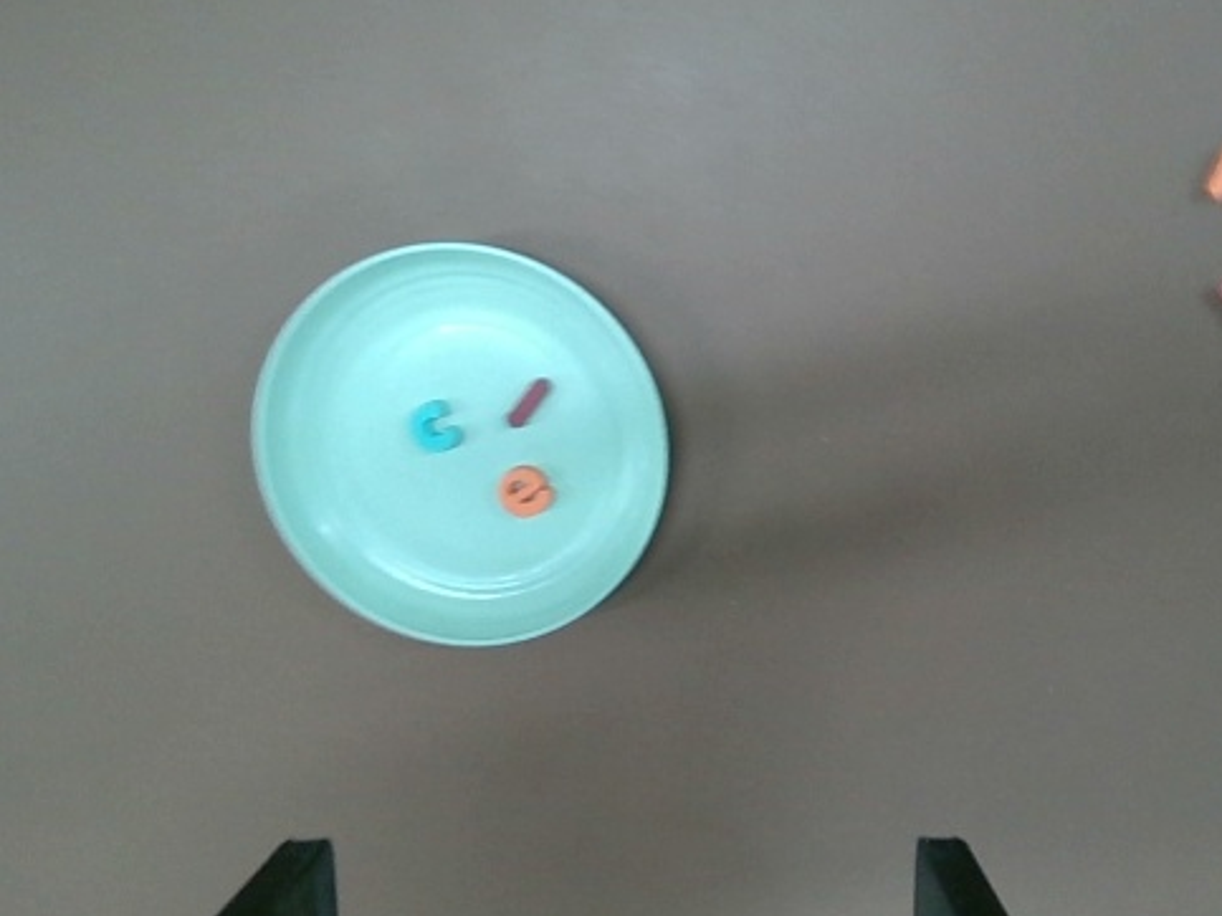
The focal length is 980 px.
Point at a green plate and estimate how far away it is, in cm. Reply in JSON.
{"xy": [406, 370], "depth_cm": 47.8}
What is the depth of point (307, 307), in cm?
45.0
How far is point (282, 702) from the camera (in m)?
0.530
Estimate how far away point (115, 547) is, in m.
0.508
